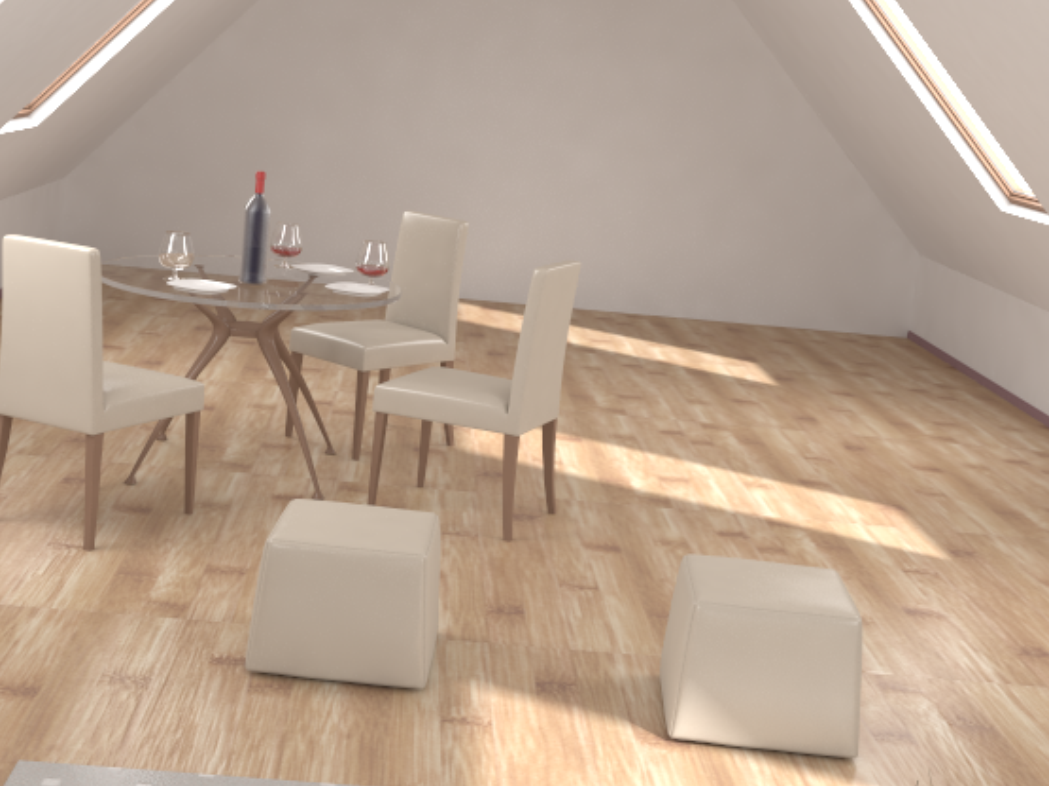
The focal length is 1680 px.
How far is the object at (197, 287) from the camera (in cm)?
620.3
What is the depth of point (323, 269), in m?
6.925
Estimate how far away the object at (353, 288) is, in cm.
649.1
